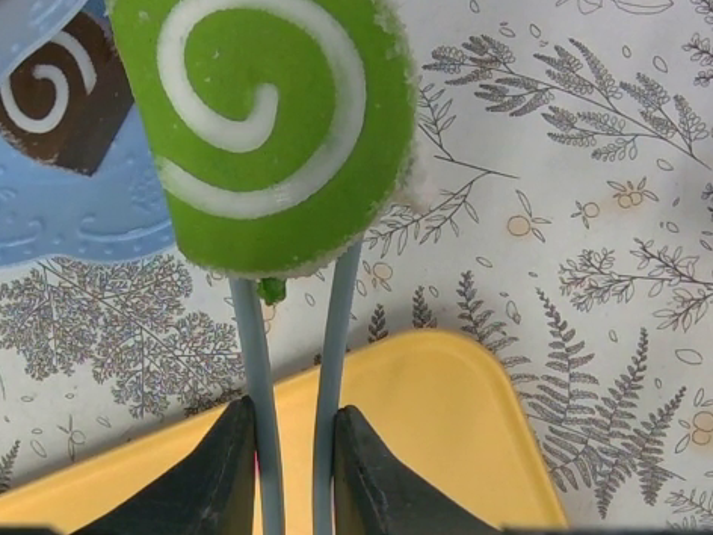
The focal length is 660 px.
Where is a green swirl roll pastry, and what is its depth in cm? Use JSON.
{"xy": [263, 47], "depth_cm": 10.5}
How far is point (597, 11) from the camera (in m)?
0.242
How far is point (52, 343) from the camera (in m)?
0.293
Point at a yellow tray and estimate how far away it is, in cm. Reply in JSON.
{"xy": [428, 386], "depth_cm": 26.5}
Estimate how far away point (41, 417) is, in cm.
29.9
